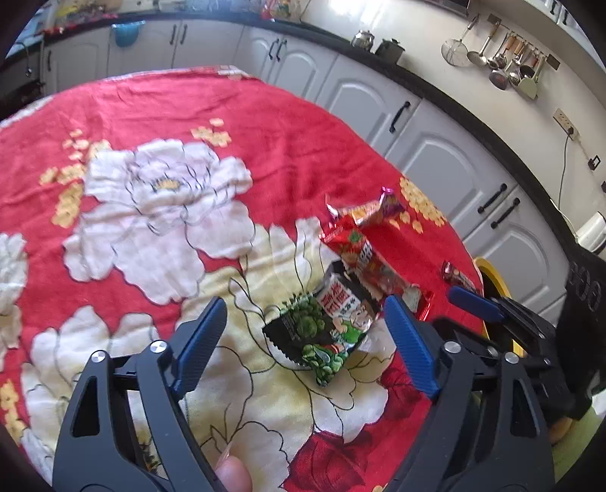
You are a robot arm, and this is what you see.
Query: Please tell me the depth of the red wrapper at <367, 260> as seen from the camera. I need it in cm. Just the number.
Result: 17
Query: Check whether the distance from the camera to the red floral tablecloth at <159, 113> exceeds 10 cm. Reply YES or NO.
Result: YES
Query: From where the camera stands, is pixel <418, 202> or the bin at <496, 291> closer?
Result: pixel <418, 202>
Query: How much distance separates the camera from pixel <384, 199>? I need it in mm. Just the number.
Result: 217
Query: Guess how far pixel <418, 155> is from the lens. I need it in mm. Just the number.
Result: 653
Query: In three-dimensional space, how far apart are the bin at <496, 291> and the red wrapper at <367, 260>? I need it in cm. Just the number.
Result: 49
